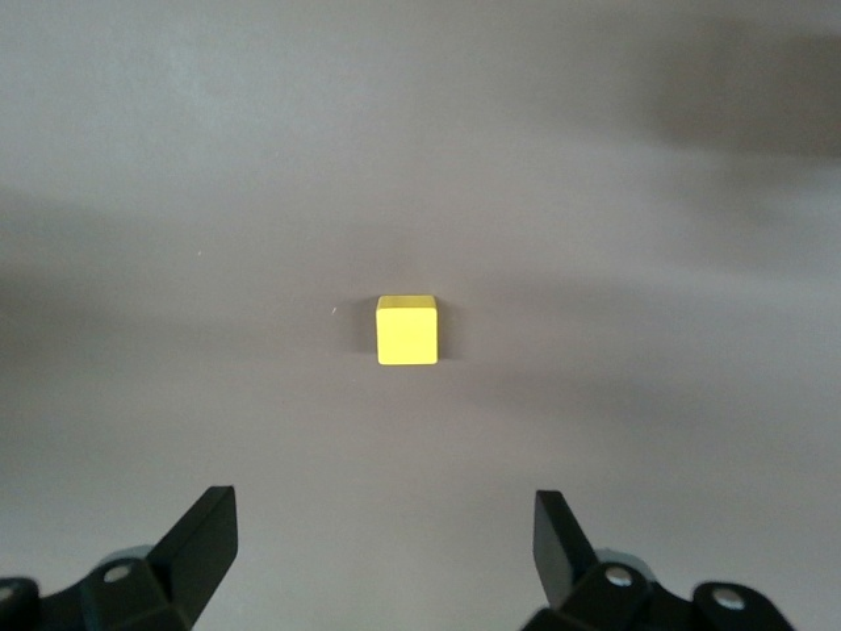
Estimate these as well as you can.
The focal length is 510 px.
<question>Work out how far the gripper fingertips are from the yellow block @ (408, 318). A rough figure will do.</question>
<answer>Looks like 264 millimetres.</answer>
